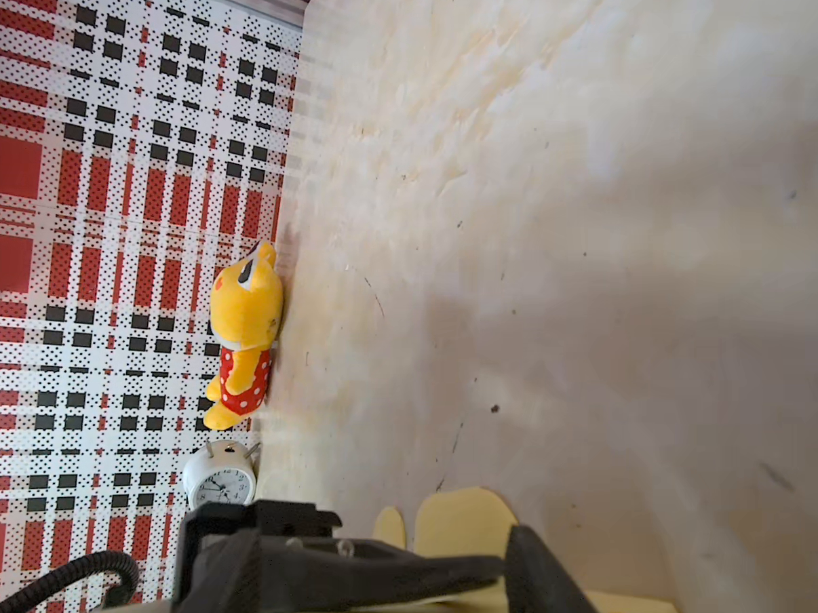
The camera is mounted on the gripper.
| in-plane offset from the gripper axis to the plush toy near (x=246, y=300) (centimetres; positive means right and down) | [-14, 14] |
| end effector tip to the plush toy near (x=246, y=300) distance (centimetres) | 44 |
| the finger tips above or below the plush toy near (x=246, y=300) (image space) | below |
